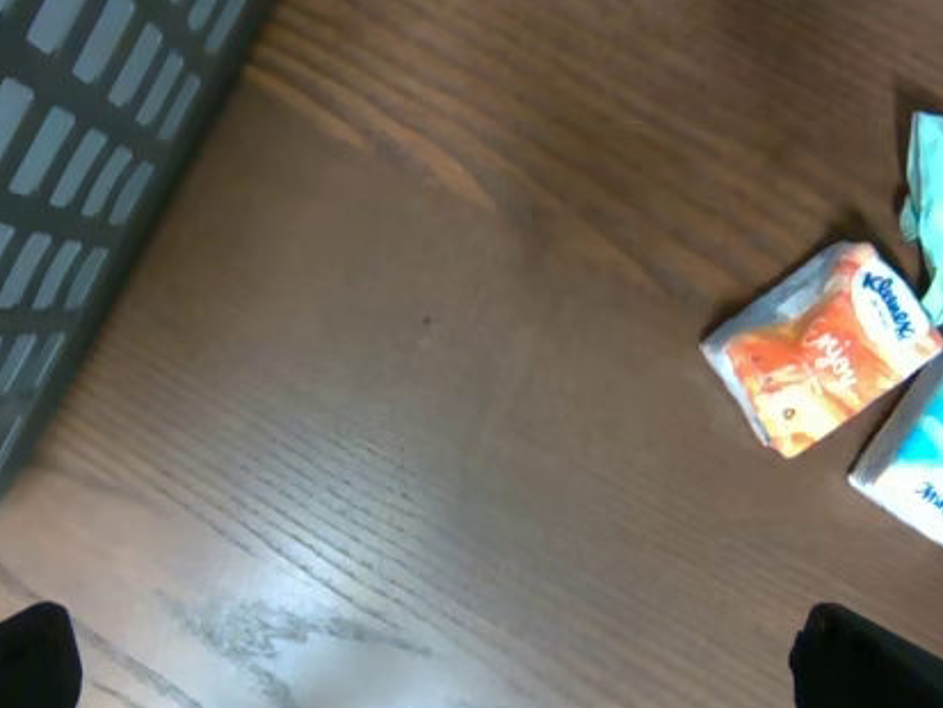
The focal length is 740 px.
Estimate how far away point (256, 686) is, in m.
0.327
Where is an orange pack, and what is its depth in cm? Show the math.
Position in the image: (829, 339)
Opposite edges: (740, 402), (906, 285)
Apparent size = √((906 − 740)² + (402 − 285)²) = 203 px
Real size ≈ 7.5 cm
Distance from the camera = focal length × real size / apparent size = 740 × 7.5 / 203 = 27.3 cm
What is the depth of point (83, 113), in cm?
21.4
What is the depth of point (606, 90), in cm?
31.0
